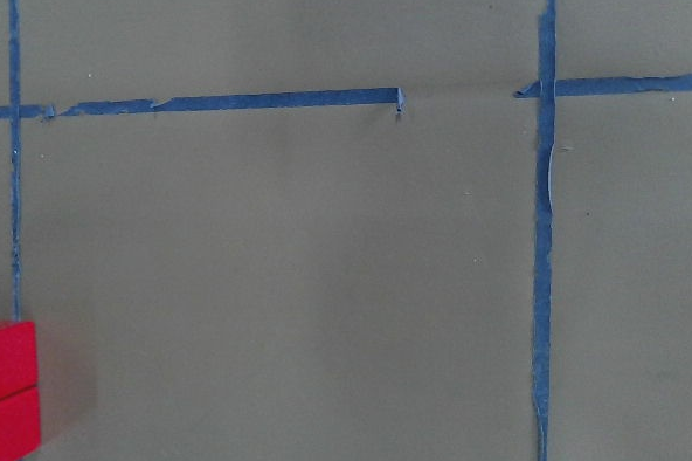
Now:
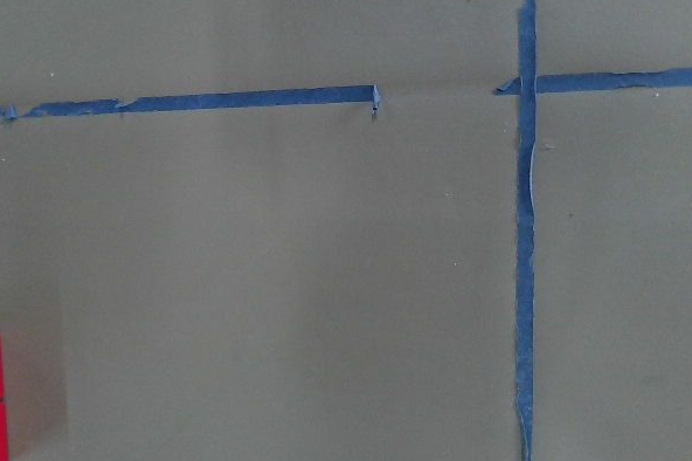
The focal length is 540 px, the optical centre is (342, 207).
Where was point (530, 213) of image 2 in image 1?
[548, 212]
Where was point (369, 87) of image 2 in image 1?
[394, 89]
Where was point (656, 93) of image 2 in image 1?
[672, 97]
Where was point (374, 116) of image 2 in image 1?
[398, 117]
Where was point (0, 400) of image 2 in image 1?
[34, 386]
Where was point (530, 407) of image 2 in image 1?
[546, 400]
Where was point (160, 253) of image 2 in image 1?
[190, 246]
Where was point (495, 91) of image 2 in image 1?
[515, 94]
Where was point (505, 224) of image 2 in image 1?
[524, 222]
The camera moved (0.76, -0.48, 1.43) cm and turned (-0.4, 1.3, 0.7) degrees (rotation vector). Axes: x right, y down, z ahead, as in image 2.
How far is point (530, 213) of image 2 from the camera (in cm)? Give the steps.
Same point in image 1: (548, 212)
Lens distortion: small
Without the rotation = (548, 212) rotated by (0.4, -1.3, -0.7) degrees = (534, 206)
Disparity in y = 206 − 213 = -7 px, too small to triangulate
Depth ≈ 32.2 cm
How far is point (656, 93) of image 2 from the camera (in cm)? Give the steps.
Same point in image 1: (672, 97)
Lens distortion: small
Without the rotation = (672, 97) rotated by (0.4, -1.3, -0.7) degrees = (654, 91)
Disparity in x = 654 − 656 = -2 px, too small to triangulate
Depth ≈ 30.5 cm
